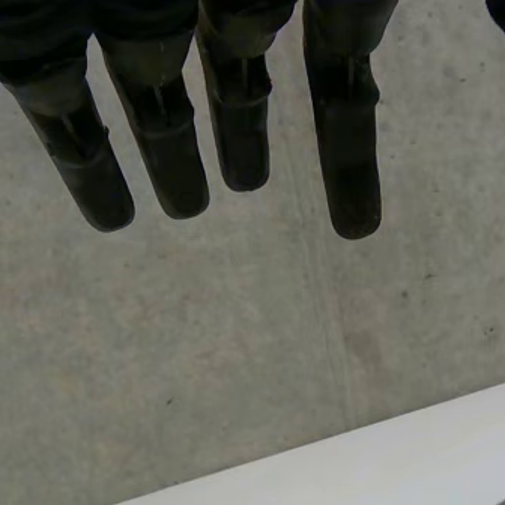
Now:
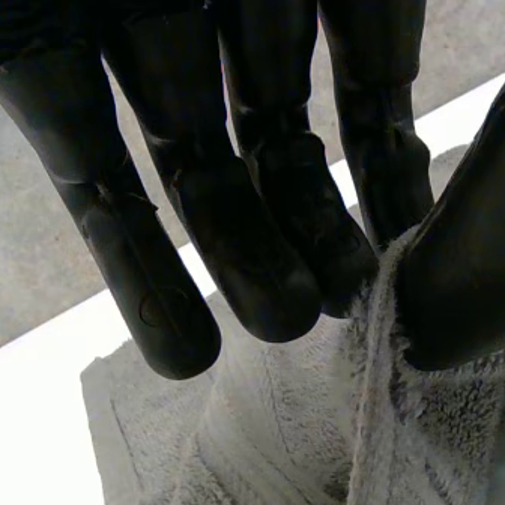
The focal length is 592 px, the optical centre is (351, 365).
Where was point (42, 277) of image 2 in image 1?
[13, 498]
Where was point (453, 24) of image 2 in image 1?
[433, 349]
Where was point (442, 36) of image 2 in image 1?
[422, 356]
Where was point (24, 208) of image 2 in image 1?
[18, 437]
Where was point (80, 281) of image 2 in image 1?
out of view
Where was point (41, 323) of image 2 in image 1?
out of view
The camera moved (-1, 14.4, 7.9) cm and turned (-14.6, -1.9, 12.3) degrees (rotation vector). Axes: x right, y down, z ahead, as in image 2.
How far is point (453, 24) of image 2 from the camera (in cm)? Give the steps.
Match in image 1: (433, 349)
Lens distortion: small
With the camera's turn undone = (433, 349) rotated by (14.6, 1.9, -12.3) degrees = (435, 174)
Shift in y = 174 - 24 = 150 px
Pixels from centre = 174 - 365 = -191 px
Depth = (focal length × move down - pixels from centre × move ahead) / shift = (592 × 14.4 - (-191) × 7.9) / 150 = (8524.8 - (-1508.9)) / 150 = 10033.7 / 150 = 66.9 cm
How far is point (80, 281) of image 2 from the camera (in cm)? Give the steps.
Match in image 1: out of view, so can't triangulate
Depth ≈ 62.3 cm
